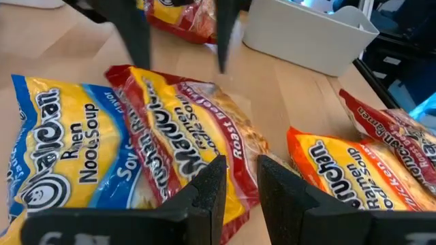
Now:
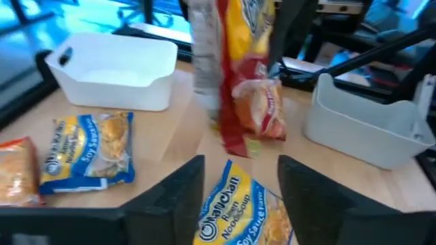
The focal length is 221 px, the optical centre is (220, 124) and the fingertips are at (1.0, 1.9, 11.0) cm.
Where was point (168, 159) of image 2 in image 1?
[53, 56]
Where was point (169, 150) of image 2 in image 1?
[56, 48]
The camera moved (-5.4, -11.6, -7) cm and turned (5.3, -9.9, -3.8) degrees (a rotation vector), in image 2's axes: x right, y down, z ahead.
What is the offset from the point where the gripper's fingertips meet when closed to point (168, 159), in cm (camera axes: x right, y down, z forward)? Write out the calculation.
In image 1: (53, 56)
Lens distortion: small
Without the rotation = (53, 56) rotated by (-5.3, 9.9, 3.8) degrees = (113, 75)
Disparity in y = 75 − 159 = -84 px
Pixels from centre = 75 − 124 = -49 px
Depth = (focal length × move down − pixels from centre × move ahead) / disparity = (221 × (-11.6) − (-49) × (-7)) / (-84) = (-2563.6 − 343) / (-84) = -2906.6 / (-84) = 34.6 cm
Right of the camera = (x − centre x) × depth / focal length = (168 − 220) × 34.6 / 221 = -8.1 cm
Down from the camera = (y − centre y) × depth / focal length = (159 − 124) × 34.6 / 221 = 5.5 cm
From the fingertips = (right, down, depth) − fingertips = (-8.1, 5.5, 34.6) − (1.0, 1.9, 11.0) = (-9.1, 3.6, 23.6) cm
Between the fingers? no
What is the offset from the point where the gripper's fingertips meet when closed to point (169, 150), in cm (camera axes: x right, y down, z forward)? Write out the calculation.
In image 1: (56, 48)
Lens distortion: small
Without the rotation = (56, 48) rotated by (-5.3, 9.9, 3.8) degrees = (116, 68)
Disparity in y = 68 − 150 = -82 px
Pixels from centre = 68 − 124 = -56 px
Depth = (focal length × move down − pixels from centre × move ahead) / disparity = (221 × (-11.6) − (-56) × (-7)) / (-82) = (-2563.6 − 392) / (-82) = -2955.6 / (-82) = 36.0 cm
Right of the camera = (x − centre x) × depth / focal length = (169 − 220) × 36.0 / 221 = -8.3 cm
Down from the camera = (y − centre y) × depth / focal length = (150 − 124) × 36.0 / 221 = 4.2 cm
From the fingertips = (right, down, depth) − fingertips = (-8.3, 4.2, 36.0) − (1.0, 1.9, 11.0) = (-9.3, 2.3, 25.0) cm
Between the fingers? no
